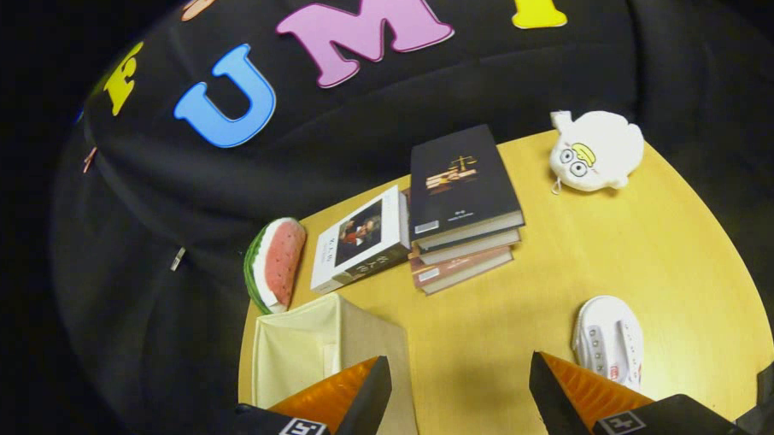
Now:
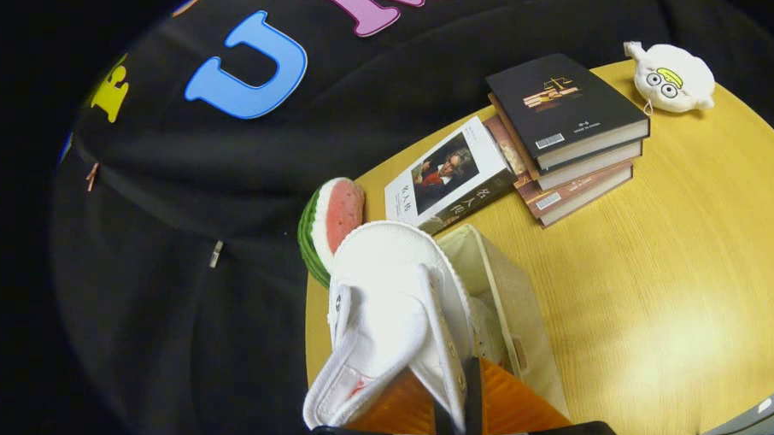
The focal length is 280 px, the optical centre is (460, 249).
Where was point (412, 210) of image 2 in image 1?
[331, 262]
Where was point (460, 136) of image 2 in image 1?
[379, 202]
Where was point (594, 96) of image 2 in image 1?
[484, 181]
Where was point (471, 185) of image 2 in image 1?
[373, 251]
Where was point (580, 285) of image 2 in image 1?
[442, 347]
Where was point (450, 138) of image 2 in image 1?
[373, 202]
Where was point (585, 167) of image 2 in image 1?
[464, 249]
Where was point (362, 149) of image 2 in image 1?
[316, 191]
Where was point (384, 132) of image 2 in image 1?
[332, 180]
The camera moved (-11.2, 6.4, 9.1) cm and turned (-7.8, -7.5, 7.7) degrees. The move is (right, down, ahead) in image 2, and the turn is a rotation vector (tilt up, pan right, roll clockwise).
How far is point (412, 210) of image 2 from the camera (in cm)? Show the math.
Match in image 1: (331, 262)
Lens distortion: too large to triangulate
Estimated depth: about 49.0 cm
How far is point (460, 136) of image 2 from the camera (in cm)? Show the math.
Match in image 1: (379, 202)
Lens distortion: too large to triangulate
Estimated depth: about 47.7 cm
